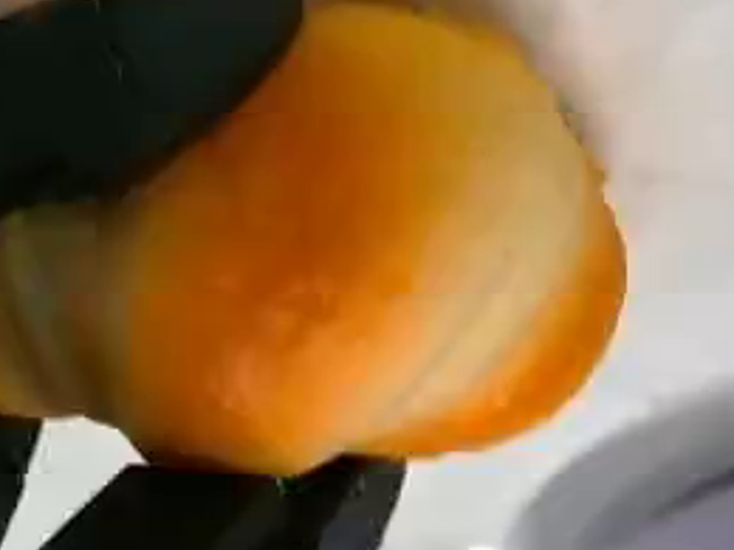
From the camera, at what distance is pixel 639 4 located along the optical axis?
5.28 inches

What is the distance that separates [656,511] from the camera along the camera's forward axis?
240mm

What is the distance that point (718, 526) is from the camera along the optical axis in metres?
0.203

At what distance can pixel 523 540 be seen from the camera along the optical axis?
260 millimetres

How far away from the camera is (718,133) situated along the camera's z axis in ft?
0.492

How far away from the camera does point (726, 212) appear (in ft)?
0.531

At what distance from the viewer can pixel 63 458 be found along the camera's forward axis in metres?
0.230

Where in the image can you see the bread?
(371,258)
